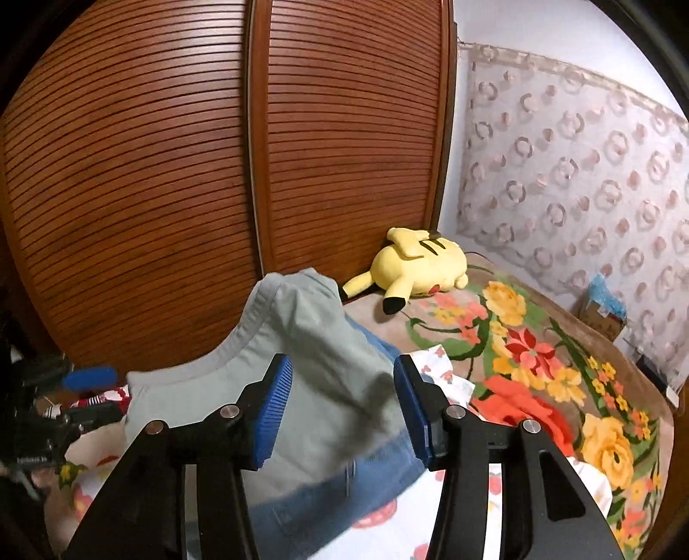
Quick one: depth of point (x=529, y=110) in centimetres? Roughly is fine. I'd estimate 112 cm.
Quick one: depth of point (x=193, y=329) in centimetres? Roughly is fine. I'd estimate 70 cm.
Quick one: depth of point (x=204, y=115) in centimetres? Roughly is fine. I'd estimate 44 cm.
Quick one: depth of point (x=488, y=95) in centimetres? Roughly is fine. I'd estimate 131 cm.
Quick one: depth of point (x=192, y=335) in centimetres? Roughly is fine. I'd estimate 71 cm.
